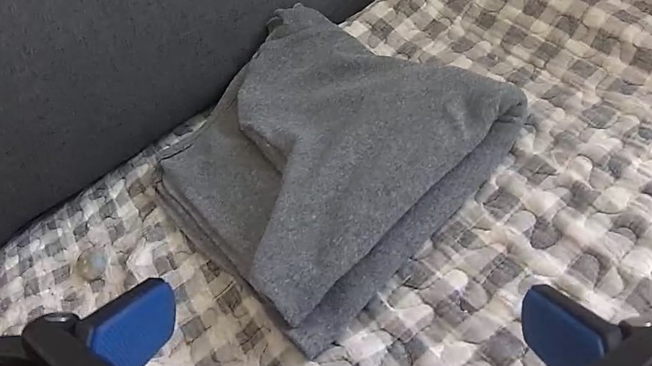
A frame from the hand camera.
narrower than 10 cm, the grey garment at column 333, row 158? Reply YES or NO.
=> NO.
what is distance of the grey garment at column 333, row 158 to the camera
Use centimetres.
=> From the viewpoint of this photo, the grey garment at column 333, row 158 is 31.1 cm away.
